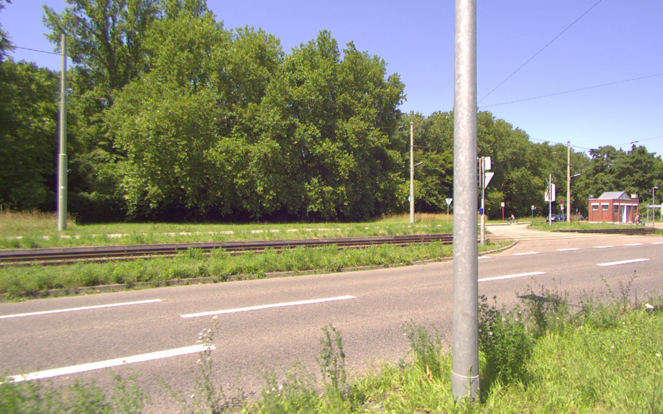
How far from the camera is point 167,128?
34.1 m

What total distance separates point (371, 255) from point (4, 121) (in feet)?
113

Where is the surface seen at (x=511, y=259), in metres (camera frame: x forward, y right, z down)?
(12.87, 5.63, 1.57)

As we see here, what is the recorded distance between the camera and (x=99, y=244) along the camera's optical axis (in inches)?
615

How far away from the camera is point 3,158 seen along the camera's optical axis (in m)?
31.3

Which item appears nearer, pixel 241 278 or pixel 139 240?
pixel 241 278

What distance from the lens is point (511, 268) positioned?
1091 cm

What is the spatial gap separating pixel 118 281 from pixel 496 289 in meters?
7.76

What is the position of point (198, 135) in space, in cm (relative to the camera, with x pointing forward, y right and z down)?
(3950, -1266, -655)

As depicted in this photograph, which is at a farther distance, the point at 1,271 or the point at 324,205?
the point at 324,205

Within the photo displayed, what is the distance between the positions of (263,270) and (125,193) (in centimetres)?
3094

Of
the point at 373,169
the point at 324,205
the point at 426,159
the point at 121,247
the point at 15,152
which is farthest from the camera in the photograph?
the point at 426,159

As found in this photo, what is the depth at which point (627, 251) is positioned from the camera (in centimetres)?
1518

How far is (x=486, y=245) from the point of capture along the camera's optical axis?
16376 mm

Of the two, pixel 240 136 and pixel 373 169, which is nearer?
pixel 240 136

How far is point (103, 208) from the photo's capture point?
42.1 m

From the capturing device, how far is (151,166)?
133ft

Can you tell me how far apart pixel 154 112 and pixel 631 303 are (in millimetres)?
35025

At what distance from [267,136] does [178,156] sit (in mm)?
8403

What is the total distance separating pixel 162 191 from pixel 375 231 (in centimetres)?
2438

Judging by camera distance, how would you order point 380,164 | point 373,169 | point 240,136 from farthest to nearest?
point 380,164 > point 373,169 > point 240,136

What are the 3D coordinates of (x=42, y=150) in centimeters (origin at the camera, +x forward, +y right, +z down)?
(3315, -2320, -438)

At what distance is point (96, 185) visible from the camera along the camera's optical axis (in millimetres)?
39275
